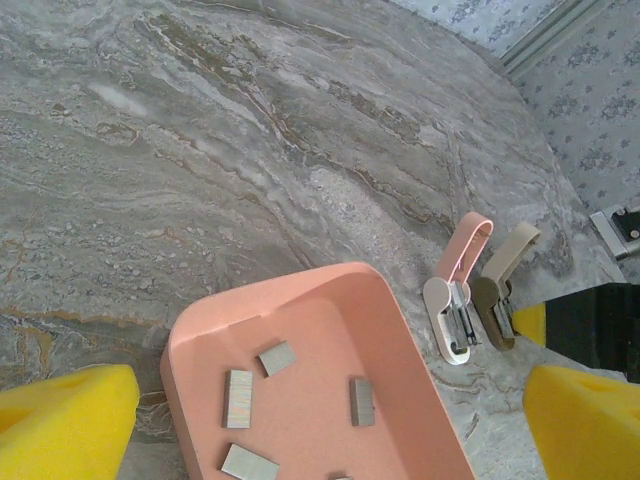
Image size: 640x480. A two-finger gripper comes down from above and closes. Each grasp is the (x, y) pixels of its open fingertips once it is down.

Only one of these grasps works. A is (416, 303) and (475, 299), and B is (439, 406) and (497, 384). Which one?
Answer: A

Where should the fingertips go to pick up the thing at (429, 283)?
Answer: [[421, 290], [475, 300]]

